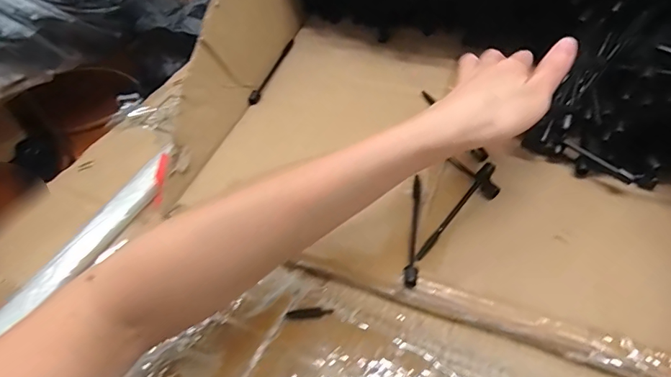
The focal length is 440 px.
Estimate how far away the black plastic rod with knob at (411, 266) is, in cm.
34.0
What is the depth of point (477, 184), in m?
0.338
